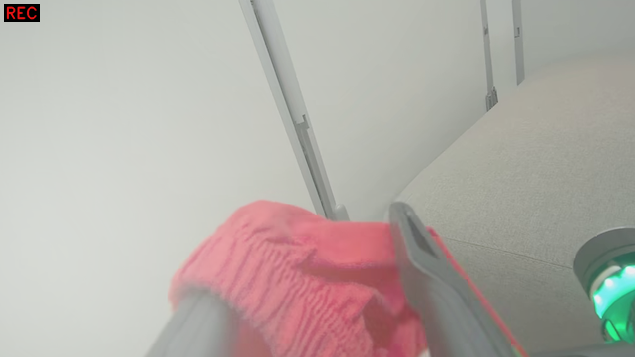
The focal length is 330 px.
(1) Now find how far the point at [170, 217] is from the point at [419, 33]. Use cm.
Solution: about 92.8 centimeters
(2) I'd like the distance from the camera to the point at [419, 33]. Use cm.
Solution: about 105.6 centimeters
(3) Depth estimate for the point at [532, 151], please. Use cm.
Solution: about 56.1 centimeters
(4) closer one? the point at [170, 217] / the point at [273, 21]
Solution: the point at [170, 217]
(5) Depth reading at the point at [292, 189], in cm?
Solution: about 77.9 centimeters
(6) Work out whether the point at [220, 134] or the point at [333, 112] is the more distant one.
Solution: the point at [333, 112]
